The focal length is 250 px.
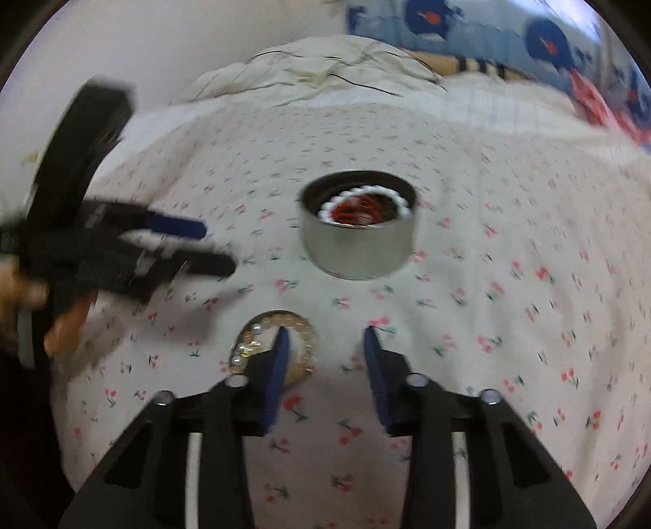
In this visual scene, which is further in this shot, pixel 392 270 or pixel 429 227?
pixel 429 227

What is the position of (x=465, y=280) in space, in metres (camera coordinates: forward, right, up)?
(0.163, 0.101, -0.005)

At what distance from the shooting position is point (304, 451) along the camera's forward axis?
116mm

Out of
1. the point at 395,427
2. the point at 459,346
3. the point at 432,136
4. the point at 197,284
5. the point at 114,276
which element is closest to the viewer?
the point at 395,427

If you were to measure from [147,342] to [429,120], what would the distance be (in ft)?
1.778

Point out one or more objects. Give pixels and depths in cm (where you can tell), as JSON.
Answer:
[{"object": "white bead bracelet", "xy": [366, 191]}, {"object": "crumpled cream duvet", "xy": [325, 68], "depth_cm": 59.5}, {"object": "white wall", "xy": [162, 49]}, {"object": "round metal tin", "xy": [358, 248], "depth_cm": 17.2}, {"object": "whale-print curtain", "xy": [488, 29]}]

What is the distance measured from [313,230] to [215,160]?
32.0cm

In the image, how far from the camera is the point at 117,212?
0.137 meters

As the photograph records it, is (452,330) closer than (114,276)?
No

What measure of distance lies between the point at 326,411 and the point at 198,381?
3.59 inches

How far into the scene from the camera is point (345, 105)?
484mm

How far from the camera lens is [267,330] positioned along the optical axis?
172mm

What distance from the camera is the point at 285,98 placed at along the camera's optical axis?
1.980 ft

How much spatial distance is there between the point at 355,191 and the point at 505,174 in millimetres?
214

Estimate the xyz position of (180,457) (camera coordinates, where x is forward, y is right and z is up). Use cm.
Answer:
(5.0, -4.4, -5.5)

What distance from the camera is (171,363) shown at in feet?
0.509

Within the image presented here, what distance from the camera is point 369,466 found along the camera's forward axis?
0.103m

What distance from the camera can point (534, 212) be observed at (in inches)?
7.65
